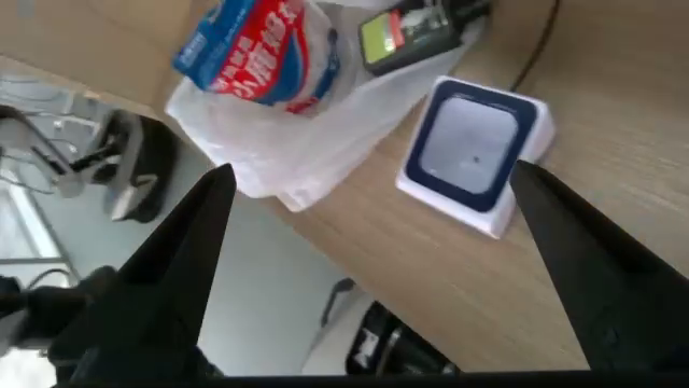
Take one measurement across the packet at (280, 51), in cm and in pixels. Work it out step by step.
Physical span ~ 17.2 cm
Edges: (194, 30), (340, 66)
Apparent span = sqrt((340 - 194)**2 + (66 - 30)**2) = 150 px
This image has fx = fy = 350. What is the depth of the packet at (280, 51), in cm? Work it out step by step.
Distance from the camera = focal length * physical span / apparent span = 350 * 17.2 / 150 = 40.1 cm
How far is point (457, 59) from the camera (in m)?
0.359
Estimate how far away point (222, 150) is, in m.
0.370
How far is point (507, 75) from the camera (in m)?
0.329
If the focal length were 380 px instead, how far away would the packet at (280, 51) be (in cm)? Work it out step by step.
Distance from the camera = focal length * physical span / apparent span = 380 * 17.2 / 150 = 43.6 cm
